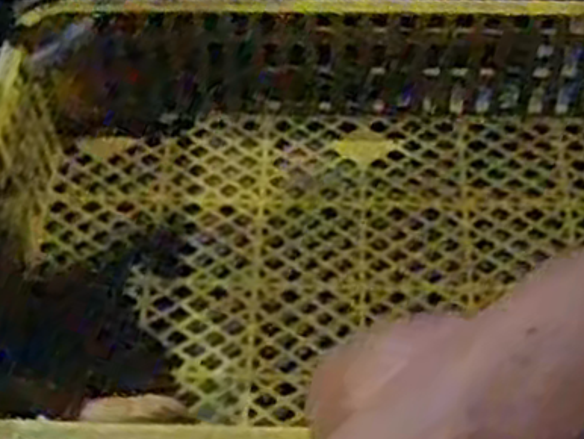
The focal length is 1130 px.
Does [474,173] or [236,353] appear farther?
[474,173]

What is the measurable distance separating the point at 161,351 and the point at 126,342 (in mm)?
29

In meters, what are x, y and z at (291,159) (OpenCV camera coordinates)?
(-0.001, -0.054, 1.029)

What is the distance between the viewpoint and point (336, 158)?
3.366 ft

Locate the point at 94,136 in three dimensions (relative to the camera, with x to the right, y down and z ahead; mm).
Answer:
(-181, -76, 1042)

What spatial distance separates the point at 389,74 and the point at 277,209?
0.156 m

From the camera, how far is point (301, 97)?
103.0 cm

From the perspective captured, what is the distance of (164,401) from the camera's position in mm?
850

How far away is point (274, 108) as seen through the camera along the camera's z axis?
3.410 ft

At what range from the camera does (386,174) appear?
1017mm

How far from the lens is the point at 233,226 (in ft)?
3.245

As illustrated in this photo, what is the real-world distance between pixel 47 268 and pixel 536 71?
45.3 centimetres

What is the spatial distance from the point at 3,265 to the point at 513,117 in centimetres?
46.0

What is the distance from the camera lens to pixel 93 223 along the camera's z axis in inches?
38.60

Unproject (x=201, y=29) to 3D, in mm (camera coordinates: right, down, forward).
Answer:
(-78, -165, 984)

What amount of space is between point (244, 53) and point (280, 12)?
2.22 inches

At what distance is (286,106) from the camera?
3.407 ft

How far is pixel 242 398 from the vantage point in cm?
88.9

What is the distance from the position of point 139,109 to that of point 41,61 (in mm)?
98

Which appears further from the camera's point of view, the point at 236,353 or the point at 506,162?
the point at 506,162
